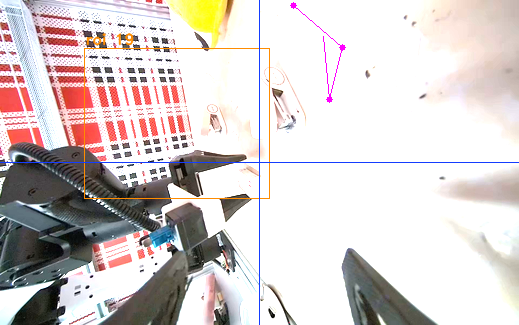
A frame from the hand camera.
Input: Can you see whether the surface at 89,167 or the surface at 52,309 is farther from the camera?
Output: surface at 52,309
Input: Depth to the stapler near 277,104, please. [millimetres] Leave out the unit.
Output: 165
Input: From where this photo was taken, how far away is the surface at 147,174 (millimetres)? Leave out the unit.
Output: 736
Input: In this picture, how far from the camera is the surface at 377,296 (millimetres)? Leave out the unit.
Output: 67
